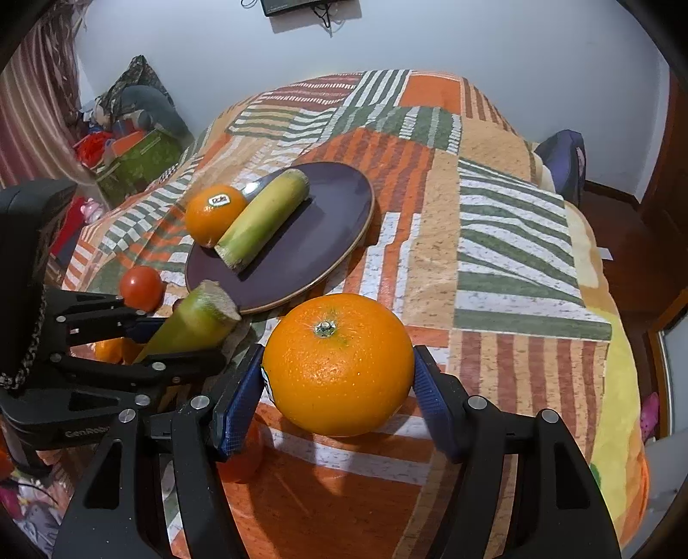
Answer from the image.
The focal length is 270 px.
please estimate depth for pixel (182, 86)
Close to 1.009 m.
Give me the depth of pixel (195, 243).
It's roughly 0.260 m from the lens.
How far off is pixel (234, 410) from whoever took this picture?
Somewhere near 0.073 m.
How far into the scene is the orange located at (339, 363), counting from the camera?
The depth is 0.088 m.
